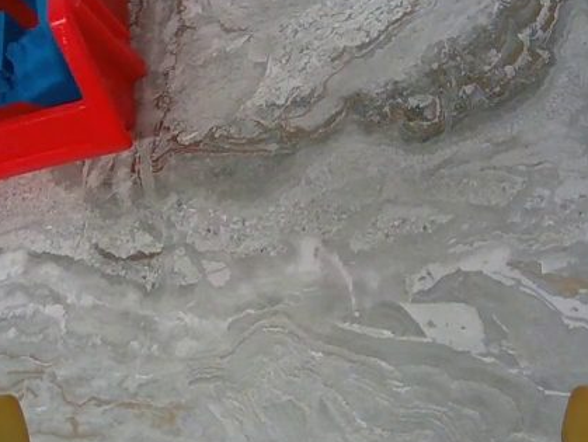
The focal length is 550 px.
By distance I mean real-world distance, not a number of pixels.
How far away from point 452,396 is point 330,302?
65mm

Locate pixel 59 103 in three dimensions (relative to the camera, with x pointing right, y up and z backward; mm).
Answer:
(-123, 62, -285)

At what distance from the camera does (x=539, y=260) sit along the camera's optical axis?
232mm

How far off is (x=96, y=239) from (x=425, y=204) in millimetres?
171

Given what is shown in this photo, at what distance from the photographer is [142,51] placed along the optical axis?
314 millimetres

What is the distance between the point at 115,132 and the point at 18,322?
117 millimetres

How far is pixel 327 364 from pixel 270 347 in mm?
28

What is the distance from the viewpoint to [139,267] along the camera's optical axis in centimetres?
28.0

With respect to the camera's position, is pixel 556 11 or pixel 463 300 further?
pixel 556 11

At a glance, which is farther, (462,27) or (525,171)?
(462,27)

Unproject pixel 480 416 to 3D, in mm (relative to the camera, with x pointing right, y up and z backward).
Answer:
(76, -79, -223)

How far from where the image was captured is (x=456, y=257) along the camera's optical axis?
24.1cm

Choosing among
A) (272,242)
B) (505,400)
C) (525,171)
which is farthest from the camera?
(272,242)

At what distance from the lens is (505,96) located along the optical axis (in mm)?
253

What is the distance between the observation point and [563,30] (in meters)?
0.254

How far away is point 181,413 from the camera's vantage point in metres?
0.255

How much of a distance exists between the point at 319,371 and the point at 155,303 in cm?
8.9

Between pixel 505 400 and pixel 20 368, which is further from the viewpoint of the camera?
pixel 20 368

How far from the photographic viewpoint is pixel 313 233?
0.855ft

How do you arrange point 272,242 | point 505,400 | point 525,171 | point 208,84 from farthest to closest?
point 208,84 > point 272,242 > point 525,171 > point 505,400

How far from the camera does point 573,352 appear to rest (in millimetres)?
220

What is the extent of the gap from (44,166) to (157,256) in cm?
7.5

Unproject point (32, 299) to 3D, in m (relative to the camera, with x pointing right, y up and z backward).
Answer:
(-0.140, -0.042, -0.291)
